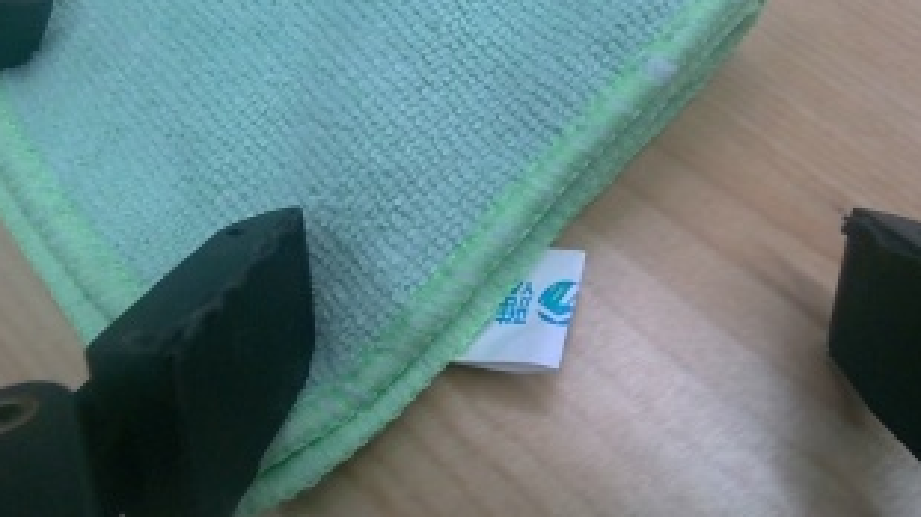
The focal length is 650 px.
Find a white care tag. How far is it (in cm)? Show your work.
Pixel: (518, 349)
Opposite edges: (501, 370), (583, 265)
Span in the image = √((583 − 501)² + (370 − 265)²) = 133 px
True span ≈ 2.0 cm
Distance = focal length × true span ÷ span in the image = 650 × 2.0 ÷ 133 = 9.8 cm
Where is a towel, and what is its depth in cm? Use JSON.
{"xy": [387, 40], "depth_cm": 10.0}
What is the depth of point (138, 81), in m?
0.106
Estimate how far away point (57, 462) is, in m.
0.050
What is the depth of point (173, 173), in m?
0.099
